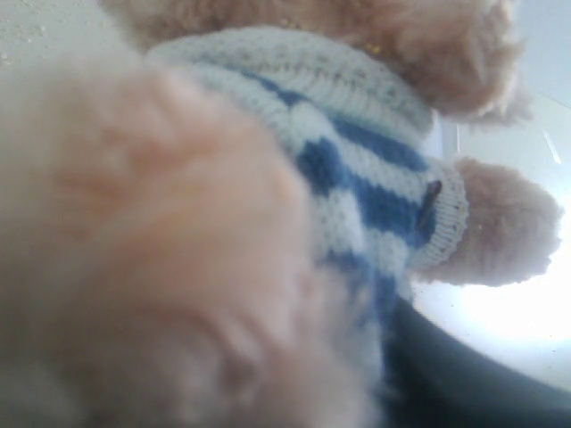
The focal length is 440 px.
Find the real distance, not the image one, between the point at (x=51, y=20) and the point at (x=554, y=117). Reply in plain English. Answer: The distance of the point at (x=51, y=20) from the point at (x=554, y=117) is about 116.9 cm.
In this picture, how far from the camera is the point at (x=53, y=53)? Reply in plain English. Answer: The point at (x=53, y=53) lies at roughly 31.9 cm from the camera.
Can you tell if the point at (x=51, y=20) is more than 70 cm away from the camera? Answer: no
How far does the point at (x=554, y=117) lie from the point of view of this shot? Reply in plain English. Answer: The scene depth at the point at (x=554, y=117) is 112.2 cm.
